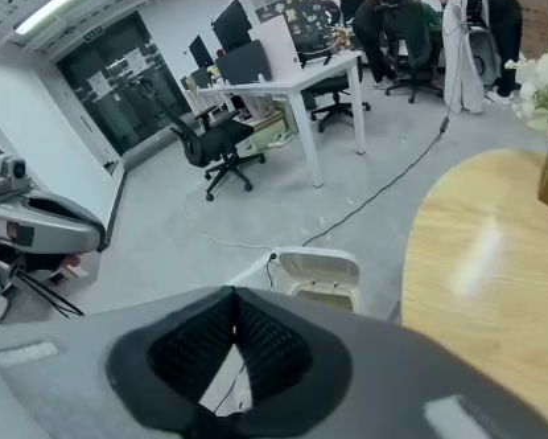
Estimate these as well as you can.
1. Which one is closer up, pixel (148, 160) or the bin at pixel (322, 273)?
bin at pixel (322, 273)
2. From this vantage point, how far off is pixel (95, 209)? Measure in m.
1.777
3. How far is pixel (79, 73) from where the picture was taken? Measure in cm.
200.0
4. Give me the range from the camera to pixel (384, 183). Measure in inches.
50.4
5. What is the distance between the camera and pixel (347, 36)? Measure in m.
0.937
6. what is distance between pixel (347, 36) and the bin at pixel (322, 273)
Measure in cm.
136.9
